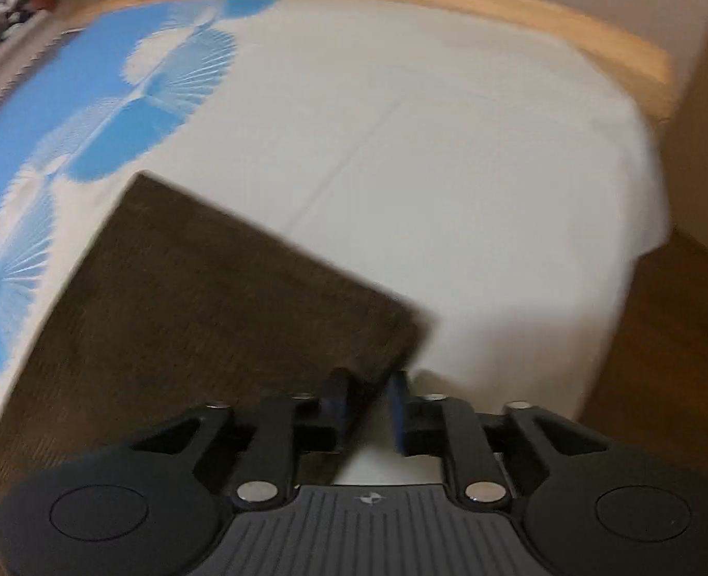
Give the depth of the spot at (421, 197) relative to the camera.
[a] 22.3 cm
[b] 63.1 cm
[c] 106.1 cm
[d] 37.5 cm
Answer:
a
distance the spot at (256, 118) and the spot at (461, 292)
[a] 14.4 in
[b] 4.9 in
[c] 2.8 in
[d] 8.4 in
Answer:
d
